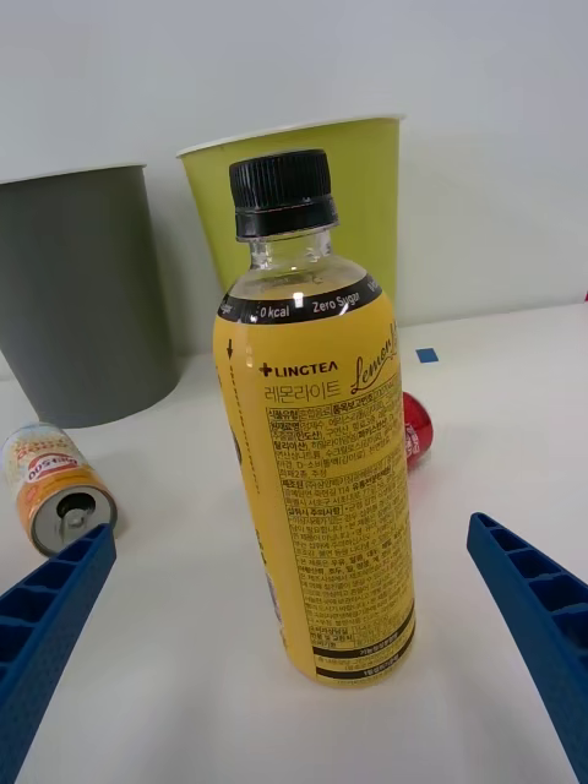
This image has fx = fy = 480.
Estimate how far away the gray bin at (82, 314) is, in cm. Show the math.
True size ≈ 22.8 cm
Edges: (56, 175), (99, 422)
Apparent size = √((99 − 56)² + (422 − 175)²) = 251 px
Distance = focal length × true size ÷ apparent size = 480 × 22.8 ÷ 251 = 43.6 cm
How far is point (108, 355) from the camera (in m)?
0.462
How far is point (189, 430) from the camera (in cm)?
44.5
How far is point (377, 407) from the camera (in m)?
0.151
